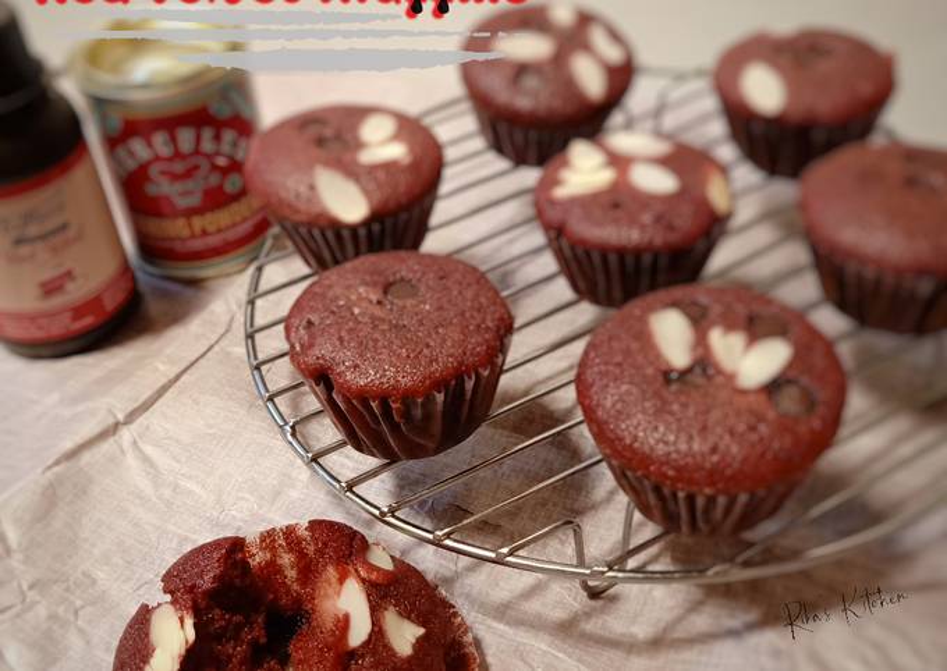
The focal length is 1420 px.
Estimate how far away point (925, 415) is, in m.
0.463
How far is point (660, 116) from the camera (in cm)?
58.2
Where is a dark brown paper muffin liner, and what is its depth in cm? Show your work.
Position in the image: (412, 415)
Edges: (336, 426), (492, 401)
Apparent span = sqrt((492 - 336)^2 + (426 - 401)^2) = 158 px
Physical span: about 4.6 cm
Distance = focal length * physical span / apparent span = 1420 * 4.6 / 158 = 41.3 cm
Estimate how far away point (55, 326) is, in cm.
47.7
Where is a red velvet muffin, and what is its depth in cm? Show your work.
Position in the image: (709, 405)
Edges: (578, 389), (837, 419)
Apparent span = sqrt((837 - 578)^2 + (419 - 389)^2) = 261 px
Physical span: about 7.2 cm
Distance = focal length * physical span / apparent span = 1420 * 7.2 / 261 = 39.2 cm
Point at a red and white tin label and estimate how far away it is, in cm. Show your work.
Position in the image: (187, 177)
Edges: (174, 100), (204, 274)
Apparent span = sqrt((204 - 174)^2 + (274 - 100)^2) = 177 px
Physical span: about 6.0 cm
Distance = focal length * physical span / apparent span = 1420 * 6.0 / 177 = 48.1 cm
